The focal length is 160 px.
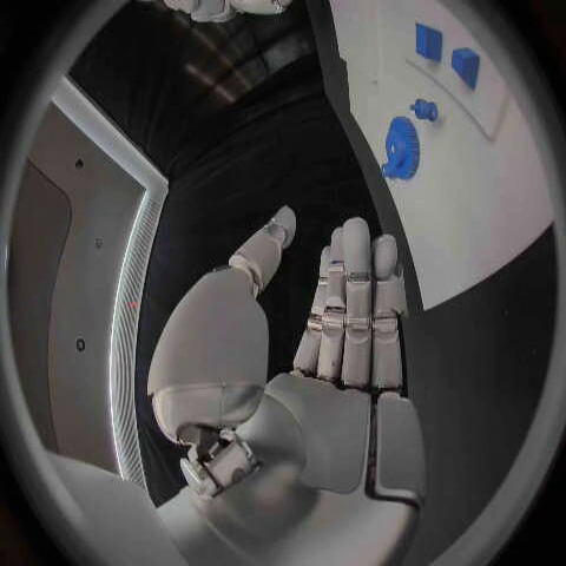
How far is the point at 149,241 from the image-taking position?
1.408 meters

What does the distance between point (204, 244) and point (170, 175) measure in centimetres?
136.4

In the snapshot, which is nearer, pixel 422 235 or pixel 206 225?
pixel 422 235

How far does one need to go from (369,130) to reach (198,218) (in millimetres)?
1291

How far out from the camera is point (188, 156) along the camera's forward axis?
1413 millimetres

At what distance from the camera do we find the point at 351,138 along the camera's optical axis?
0.389 m

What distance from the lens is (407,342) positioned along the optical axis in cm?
23.9

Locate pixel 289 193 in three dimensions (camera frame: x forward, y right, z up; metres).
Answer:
(0.869, 0.025, 0.411)

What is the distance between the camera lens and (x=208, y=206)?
1.140m

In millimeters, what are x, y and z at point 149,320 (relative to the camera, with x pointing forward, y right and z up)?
(1235, -1352, -296)

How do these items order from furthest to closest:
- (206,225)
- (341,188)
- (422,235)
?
1. (206,225)
2. (341,188)
3. (422,235)

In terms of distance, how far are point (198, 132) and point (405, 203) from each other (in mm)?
1879

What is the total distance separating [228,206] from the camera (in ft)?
3.418

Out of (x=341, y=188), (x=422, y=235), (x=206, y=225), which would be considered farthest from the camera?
(x=206, y=225)

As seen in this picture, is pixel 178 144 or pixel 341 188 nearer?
pixel 341 188

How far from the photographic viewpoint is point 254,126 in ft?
3.750

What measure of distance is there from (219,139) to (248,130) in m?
0.366

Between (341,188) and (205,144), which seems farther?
(205,144)

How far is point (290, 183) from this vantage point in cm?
88.2

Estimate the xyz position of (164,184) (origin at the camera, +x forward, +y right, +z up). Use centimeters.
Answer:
(155.6, -154.1, 100.8)

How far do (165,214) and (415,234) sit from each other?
2.094 m

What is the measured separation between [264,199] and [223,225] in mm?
325

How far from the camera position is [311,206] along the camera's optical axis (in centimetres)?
80.1
